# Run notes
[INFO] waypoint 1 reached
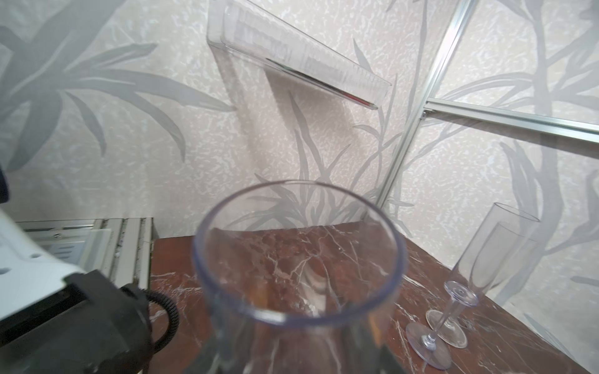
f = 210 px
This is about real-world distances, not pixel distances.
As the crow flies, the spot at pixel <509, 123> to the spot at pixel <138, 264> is 33.1 inches.
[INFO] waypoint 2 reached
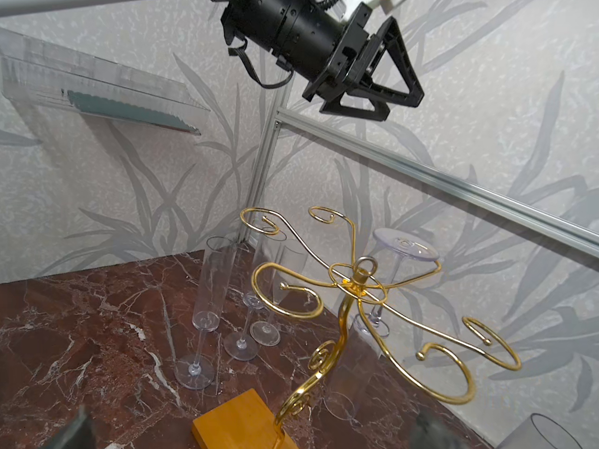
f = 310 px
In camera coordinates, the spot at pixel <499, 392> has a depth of 26.6 inches.
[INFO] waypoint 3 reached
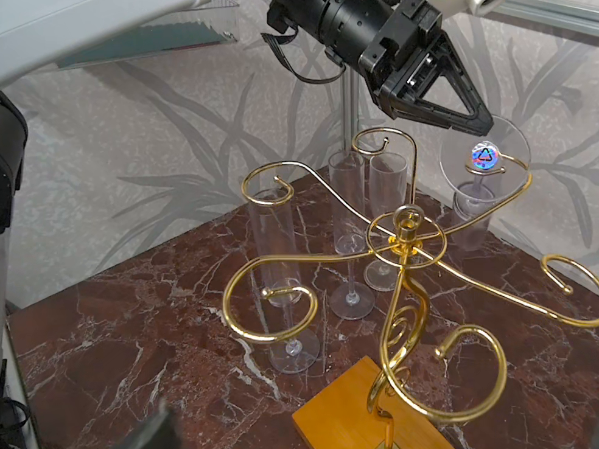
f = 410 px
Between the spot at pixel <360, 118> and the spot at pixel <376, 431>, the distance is 27.5 inches.
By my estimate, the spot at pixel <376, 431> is 19.4 inches from the camera.
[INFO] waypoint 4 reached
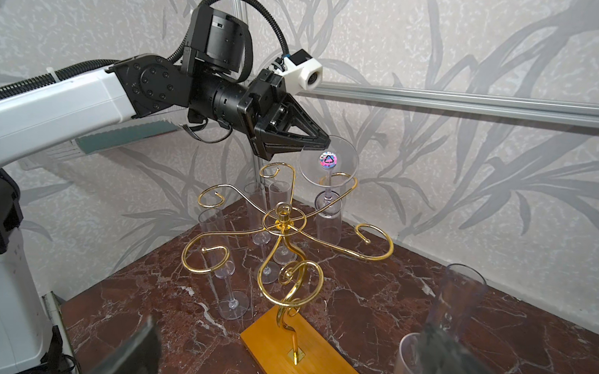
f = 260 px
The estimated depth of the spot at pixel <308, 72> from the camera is 13.8 inches.
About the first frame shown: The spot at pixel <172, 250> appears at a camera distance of 14.9 inches.
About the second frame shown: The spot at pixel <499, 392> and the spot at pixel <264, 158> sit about 30.2 inches from each other.
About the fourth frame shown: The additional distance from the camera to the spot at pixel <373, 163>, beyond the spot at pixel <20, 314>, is 17.2 inches.
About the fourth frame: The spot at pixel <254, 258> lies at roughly 28.4 inches from the camera.
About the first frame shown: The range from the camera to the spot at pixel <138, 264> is 13.2 inches.
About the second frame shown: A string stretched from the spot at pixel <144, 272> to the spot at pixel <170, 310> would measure 5.7 inches.
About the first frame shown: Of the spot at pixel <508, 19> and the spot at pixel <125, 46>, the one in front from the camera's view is the spot at pixel <125, 46>.
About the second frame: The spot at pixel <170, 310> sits 24.5 inches from the camera.
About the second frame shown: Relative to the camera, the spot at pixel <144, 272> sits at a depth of 27.6 inches.
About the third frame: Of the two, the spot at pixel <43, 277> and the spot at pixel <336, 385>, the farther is the spot at pixel <43, 277>.
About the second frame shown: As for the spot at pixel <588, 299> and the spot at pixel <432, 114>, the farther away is the spot at pixel <432, 114>.
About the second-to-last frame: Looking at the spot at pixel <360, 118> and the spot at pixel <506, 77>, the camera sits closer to the spot at pixel <506, 77>.
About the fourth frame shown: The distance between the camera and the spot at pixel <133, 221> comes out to 30.0 inches.
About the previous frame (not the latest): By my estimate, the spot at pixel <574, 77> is 21.4 inches from the camera.
